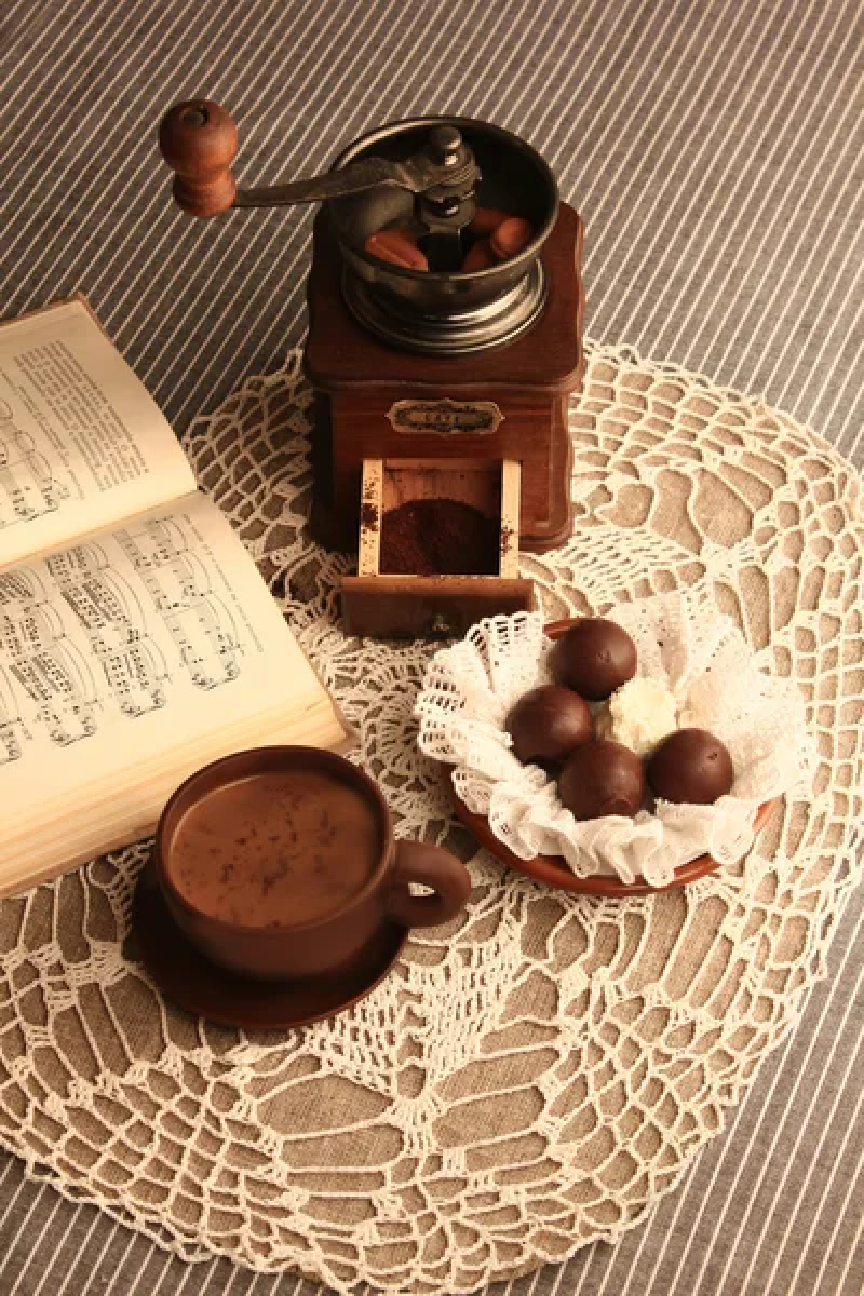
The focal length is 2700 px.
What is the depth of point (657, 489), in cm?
119.4
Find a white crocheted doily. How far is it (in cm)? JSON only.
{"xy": [696, 703], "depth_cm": 107.3}
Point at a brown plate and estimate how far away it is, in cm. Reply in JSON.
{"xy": [560, 869], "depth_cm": 104.4}
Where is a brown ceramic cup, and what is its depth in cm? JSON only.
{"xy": [292, 865], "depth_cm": 100.0}
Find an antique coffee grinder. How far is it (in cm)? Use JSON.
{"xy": [428, 355], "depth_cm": 110.8}
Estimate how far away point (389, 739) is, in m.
1.115
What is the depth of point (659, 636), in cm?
109.5
